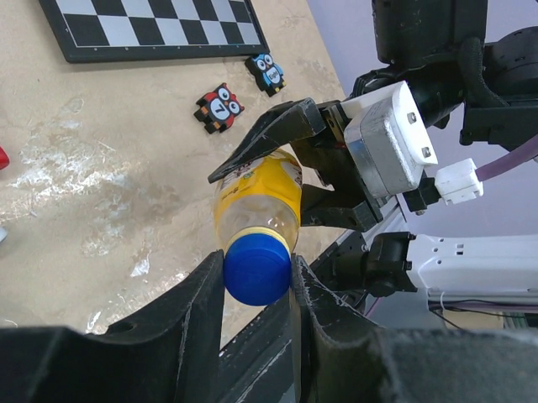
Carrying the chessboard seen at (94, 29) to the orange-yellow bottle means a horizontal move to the right in the frame.
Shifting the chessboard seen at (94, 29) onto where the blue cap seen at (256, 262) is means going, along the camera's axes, 18.9 cm right, 21.6 cm down and 21.3 cm back.
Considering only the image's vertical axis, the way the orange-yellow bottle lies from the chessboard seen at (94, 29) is down.
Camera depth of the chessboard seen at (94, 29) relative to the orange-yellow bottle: farther.
